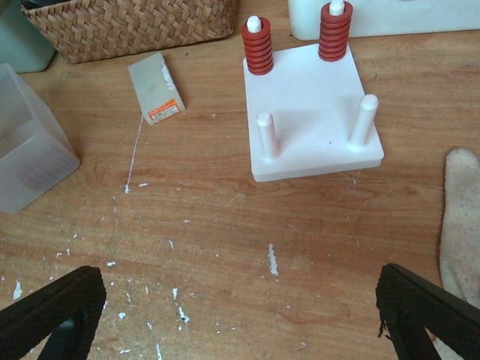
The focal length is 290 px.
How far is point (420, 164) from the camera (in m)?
0.26
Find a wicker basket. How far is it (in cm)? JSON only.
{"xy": [87, 30], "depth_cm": 37.2}
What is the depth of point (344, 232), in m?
0.25
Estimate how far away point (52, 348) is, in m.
0.08
